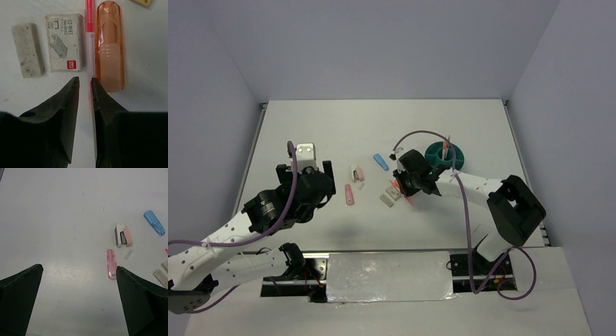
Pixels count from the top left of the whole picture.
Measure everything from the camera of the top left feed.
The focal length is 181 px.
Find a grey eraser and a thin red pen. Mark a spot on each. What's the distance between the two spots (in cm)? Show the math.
Grey eraser: pixel (27, 50), depth ≈ 17.5 cm
Thin red pen: pixel (89, 18), depth ≈ 16.6 cm
Difference in the image plane ≈ 6.7 cm
Depth difference = 17.5 − 16.6 = 0.9 cm
Total distance = √(difference in the image plane² + depth difference²) = √(6.7² + 0.9²) = 6.8 cm
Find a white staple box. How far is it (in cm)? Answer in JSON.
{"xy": [64, 42], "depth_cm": 16.4}
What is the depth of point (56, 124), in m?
0.064
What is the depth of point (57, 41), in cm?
16.4
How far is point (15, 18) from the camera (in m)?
0.179
